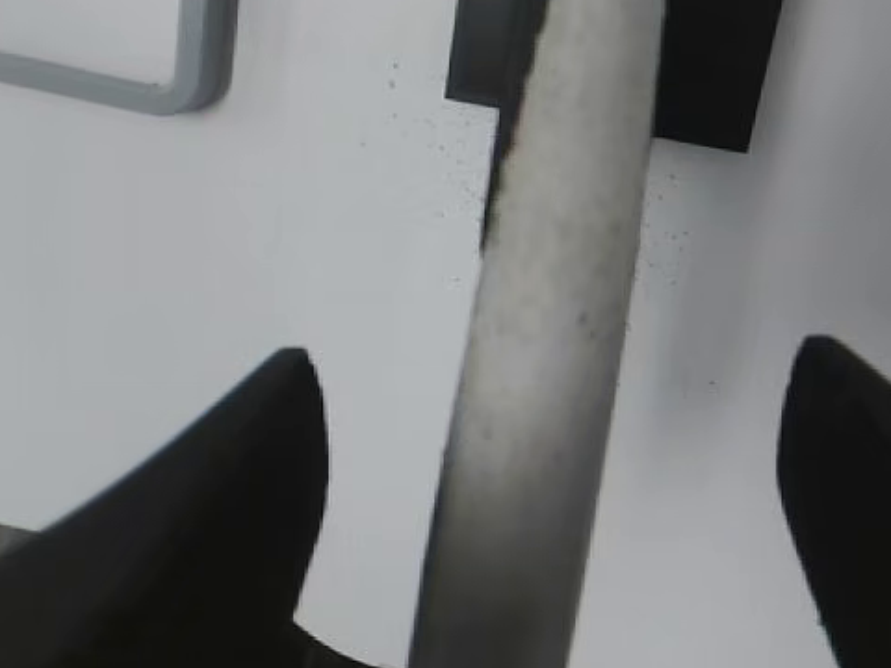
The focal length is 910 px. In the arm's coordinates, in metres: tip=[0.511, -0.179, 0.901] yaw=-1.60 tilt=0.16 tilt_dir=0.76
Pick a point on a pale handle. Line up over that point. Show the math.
Pale handle: at (561, 301)
Spot straight below the gripper: (555, 418)
Offset right in the picture ≈ 0.002 m
Offset up in the picture ≈ 0.024 m
Picture right, in the arm's axes = (cos(yaw), sin(yaw)) = (cos(-1.60), sin(-1.60)) = (-0.029, -1.000)
Picture up, in the arm's axes = (-sin(yaw), cos(yaw)) = (1.000, -0.029)
Move = offset right · picture right + offset up · picture up = 0.002 · (-0.029, -1.000) + 0.024 · (1.000, -0.029) = (0.024, -0.003) m
New position = tip + move = (0.511, -0.179) + (0.024, -0.003) = (0.535, -0.182) m
Length of the move = √(0.024² + (-0.003)²) = 0.024 m
Lined up already (within 0.02 m)? 0.024 ≥ 0.02, so no
